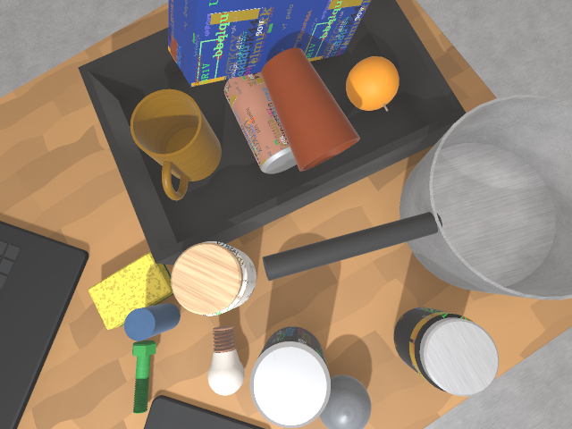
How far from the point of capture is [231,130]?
1.556ft

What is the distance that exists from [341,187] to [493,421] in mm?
1004

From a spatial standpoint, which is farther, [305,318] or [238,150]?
[238,150]

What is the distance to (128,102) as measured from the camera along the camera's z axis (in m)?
0.489

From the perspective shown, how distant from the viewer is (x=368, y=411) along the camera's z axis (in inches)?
14.35

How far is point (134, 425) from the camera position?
416 millimetres

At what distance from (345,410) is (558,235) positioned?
32.9 cm

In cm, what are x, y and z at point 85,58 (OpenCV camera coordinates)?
(-29.3, -22.8, 50.8)

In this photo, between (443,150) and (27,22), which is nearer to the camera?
(443,150)

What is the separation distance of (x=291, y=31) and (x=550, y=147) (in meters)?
0.326

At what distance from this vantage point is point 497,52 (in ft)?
3.998

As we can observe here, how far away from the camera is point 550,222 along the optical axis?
17.04 inches

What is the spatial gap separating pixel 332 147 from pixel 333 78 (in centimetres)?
18.9

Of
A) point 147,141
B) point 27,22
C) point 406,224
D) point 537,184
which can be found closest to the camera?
point 406,224

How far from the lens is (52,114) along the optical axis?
0.494 metres

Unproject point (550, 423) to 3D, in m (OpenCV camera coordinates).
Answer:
(0.765, 0.603, 1.005)

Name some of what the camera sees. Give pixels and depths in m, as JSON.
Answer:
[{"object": "bulb", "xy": [225, 363], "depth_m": 0.389}, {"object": "sponge", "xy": [130, 290], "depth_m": 0.415}, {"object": "can", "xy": [259, 122], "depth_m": 0.406}, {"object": "jar", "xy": [447, 350], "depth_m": 0.319}]

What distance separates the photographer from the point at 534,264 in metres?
0.425
